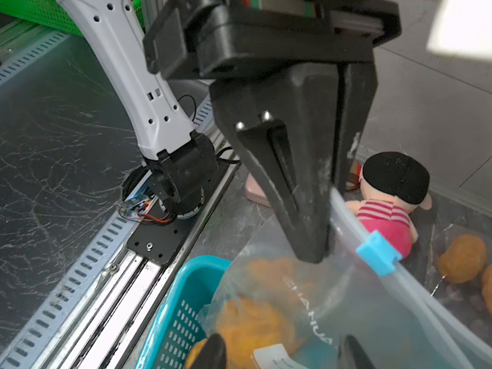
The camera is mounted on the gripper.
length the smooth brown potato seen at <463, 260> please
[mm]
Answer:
84 mm
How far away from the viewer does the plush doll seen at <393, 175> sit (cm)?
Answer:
53.2 cm
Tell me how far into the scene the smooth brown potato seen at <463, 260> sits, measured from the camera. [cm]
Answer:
50.0 cm
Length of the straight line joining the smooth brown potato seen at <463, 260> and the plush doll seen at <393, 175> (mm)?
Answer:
161 mm
